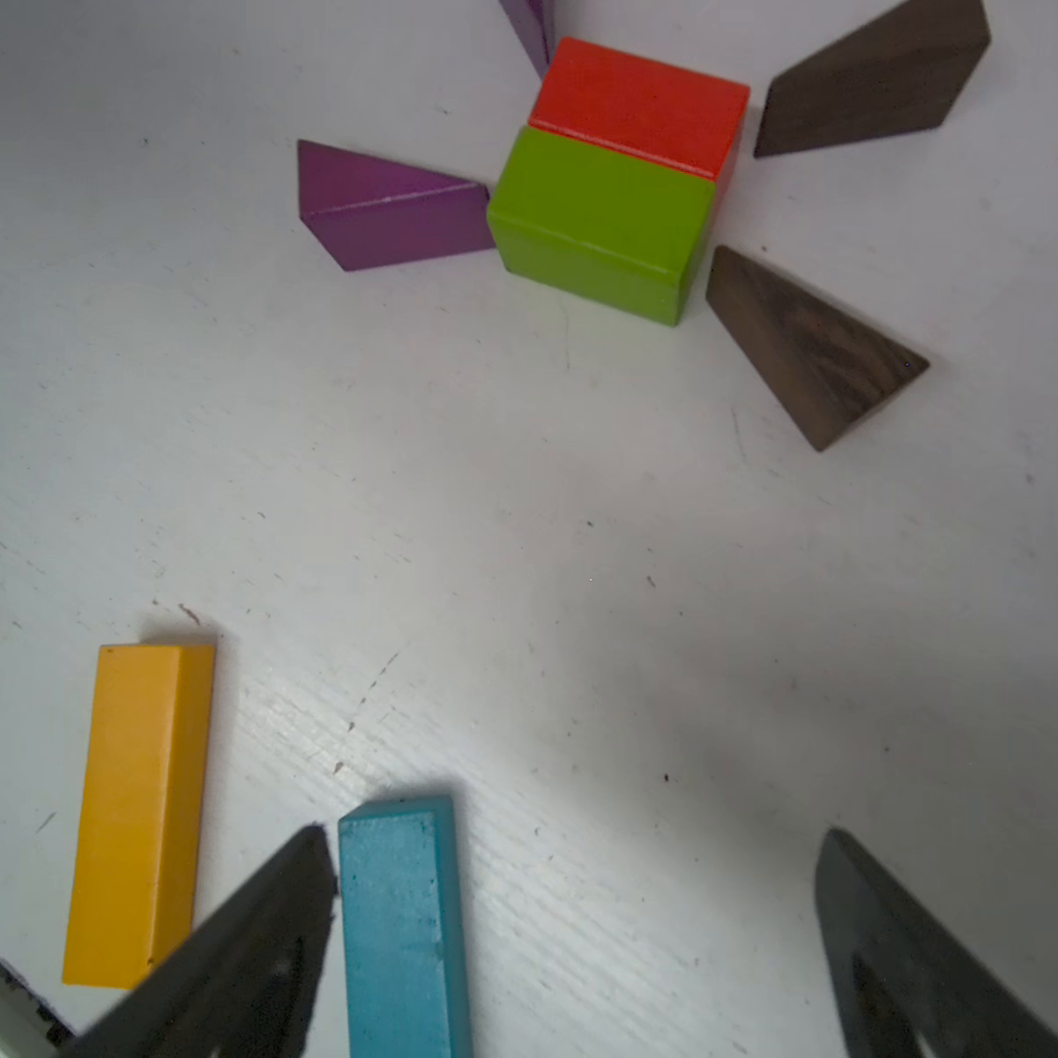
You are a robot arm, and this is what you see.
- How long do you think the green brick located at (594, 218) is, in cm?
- 6.2 centimetres
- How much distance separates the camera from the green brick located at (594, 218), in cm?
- 17.0 centimetres
